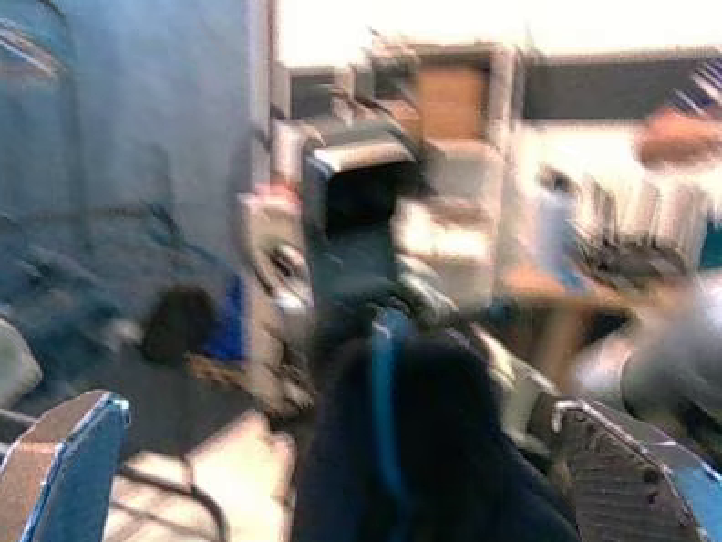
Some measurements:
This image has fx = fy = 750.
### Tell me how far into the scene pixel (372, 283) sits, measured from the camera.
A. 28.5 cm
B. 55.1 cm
A

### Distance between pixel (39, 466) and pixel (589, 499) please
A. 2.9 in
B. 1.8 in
A

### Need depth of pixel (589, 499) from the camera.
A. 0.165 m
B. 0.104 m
B

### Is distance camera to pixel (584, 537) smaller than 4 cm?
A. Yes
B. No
B

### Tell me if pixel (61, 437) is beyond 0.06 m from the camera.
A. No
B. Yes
B

